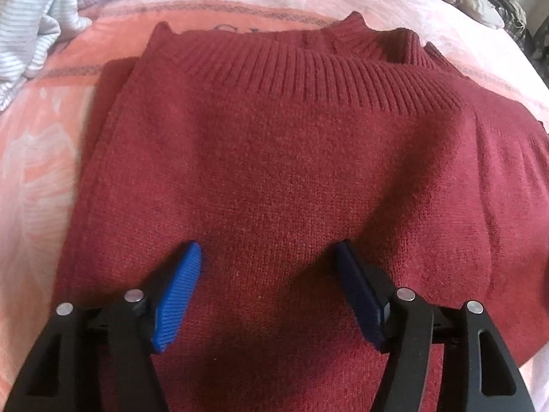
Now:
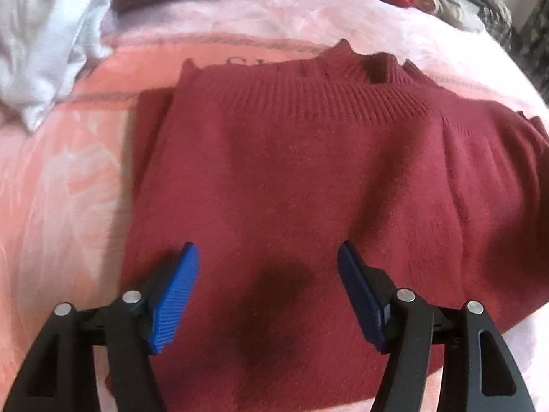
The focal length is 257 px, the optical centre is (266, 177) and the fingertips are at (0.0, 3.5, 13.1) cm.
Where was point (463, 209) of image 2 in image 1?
[494, 230]
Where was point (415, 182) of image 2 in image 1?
[440, 198]
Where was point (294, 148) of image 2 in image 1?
[285, 140]
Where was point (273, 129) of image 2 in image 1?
[259, 112]
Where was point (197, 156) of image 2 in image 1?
[148, 143]
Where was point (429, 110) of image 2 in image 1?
[461, 102]
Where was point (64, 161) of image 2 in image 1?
[24, 144]
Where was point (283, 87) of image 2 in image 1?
[278, 59]
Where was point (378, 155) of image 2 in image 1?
[395, 156]
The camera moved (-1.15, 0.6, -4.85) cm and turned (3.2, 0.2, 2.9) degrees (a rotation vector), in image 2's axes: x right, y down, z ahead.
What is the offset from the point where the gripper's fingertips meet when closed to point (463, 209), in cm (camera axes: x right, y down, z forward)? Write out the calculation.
Same point in image 1: (494, 230)
Lens distortion: too large to triangulate
Depth ≈ 16.4 cm
Right of the camera ≈ 16.1 cm
Down from the camera ≈ 2.6 cm
From the fingertips = (right, down, depth) - fingertips = (16.1, 2.6, 16.4) - (0.0, 3.5, 13.1) = (16.1, -0.9, 3.3) cm
Would closing now pinch that exact spot? no
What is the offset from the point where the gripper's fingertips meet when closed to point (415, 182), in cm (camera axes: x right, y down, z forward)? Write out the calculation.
Same point in image 1: (440, 198)
Lens distortion: too large to triangulate
Depth ≈ 16.3 cm
Right of the camera ≈ 10.7 cm
Down from the camera ≈ 0.4 cm
From the fingertips = (right, down, depth) - fingertips = (10.7, 0.4, 16.3) - (0.0, 3.5, 13.1) = (10.7, -3.1, 3.2) cm
Would closing now pinch that exact spot? no
